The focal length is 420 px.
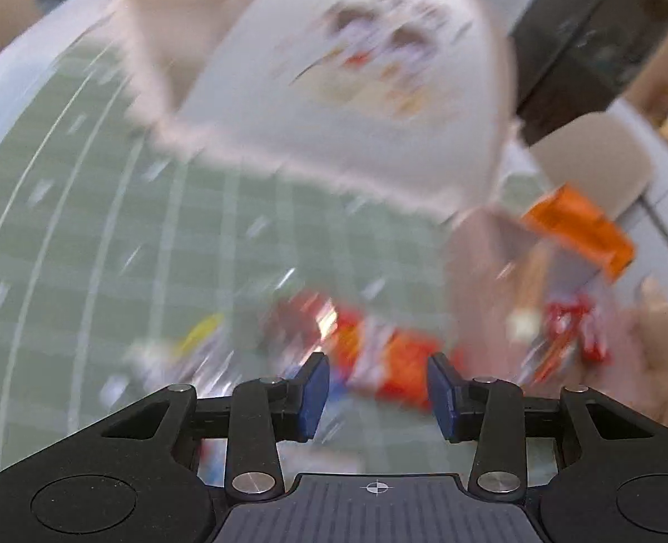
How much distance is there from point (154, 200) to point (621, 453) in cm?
34.4

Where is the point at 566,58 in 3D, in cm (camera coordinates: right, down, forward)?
(97.1, -91.2, 140.7)

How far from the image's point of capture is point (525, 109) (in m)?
1.642

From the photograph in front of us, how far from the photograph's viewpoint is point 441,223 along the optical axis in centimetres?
45.1

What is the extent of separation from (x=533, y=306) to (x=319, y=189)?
22.9 centimetres

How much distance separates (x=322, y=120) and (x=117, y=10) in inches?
16.80

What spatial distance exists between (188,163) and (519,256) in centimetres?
34.8

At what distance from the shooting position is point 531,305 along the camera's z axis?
0.332 metres

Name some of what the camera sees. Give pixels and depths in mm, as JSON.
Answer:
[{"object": "orange-red snack packet", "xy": [391, 361], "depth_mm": 300}, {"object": "green checked tablecloth", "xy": [96, 250], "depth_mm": 272}]

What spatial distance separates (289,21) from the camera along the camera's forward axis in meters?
0.360

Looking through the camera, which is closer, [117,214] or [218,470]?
[218,470]

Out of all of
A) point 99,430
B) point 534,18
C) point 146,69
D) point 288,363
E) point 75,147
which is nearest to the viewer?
point 99,430

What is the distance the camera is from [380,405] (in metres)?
0.287

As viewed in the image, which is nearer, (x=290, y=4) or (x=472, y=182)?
(x=290, y=4)

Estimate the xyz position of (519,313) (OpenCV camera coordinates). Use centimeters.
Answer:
(15.6, 3.6, 32.6)

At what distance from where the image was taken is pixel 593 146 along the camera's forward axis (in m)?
1.149

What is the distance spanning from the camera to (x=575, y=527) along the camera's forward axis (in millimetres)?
44

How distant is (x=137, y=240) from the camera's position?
292mm
